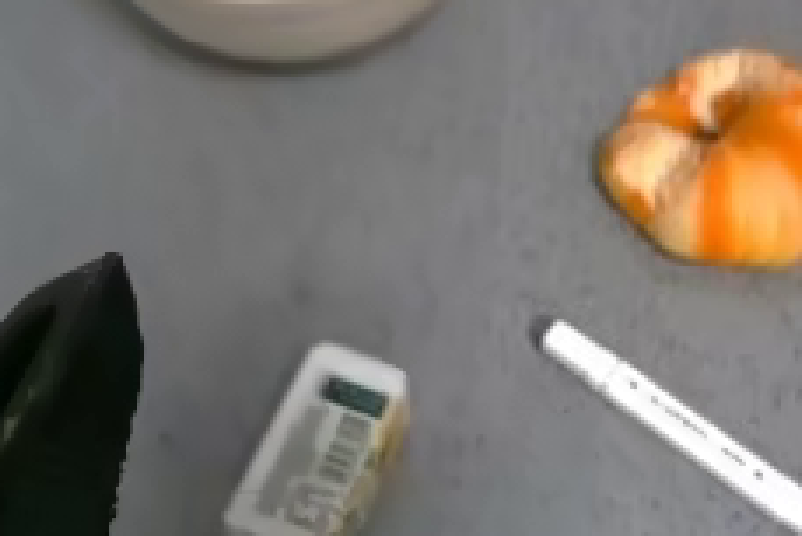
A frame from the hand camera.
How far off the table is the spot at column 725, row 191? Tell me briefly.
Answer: Relative to the table, the height of the spot at column 725, row 191 is 4.1 cm.
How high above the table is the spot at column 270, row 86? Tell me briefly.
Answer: Relative to the table, the height of the spot at column 270, row 86 is 0.0 cm.
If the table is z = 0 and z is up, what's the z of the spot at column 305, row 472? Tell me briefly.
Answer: Relative to the table, the height of the spot at column 305, row 472 is 4.3 cm.
